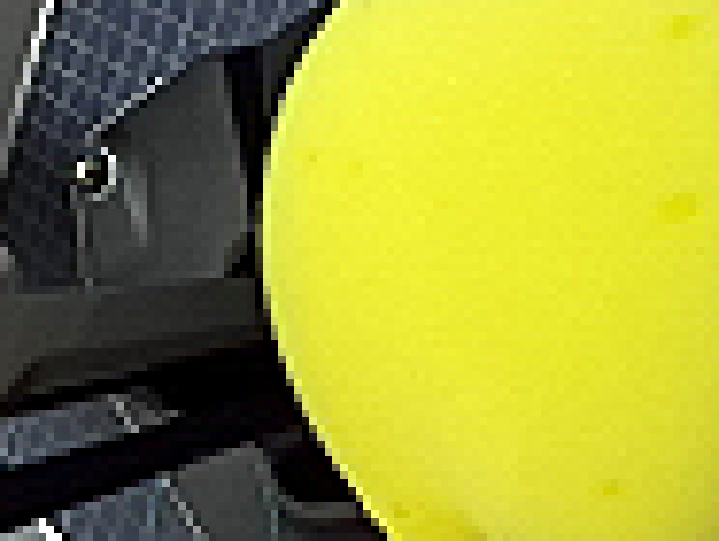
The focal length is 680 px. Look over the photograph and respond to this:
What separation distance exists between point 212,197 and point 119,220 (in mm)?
124

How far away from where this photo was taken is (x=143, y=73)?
1.082 metres

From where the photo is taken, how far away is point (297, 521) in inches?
20.19

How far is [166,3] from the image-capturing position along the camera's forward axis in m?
1.050

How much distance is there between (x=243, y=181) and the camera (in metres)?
0.591

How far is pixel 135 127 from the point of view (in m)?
0.666

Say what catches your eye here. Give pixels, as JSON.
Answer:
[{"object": "small bright yellow soft sponge", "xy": [591, 258]}]

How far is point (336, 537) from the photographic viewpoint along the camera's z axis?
0.500 metres

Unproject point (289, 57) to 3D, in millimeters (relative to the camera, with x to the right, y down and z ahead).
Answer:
(-60, -189, 609)

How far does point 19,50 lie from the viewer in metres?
1.223

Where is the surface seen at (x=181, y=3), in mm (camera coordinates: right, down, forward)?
(-258, -395, 1032)

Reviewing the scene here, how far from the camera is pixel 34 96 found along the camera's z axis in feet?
4.050
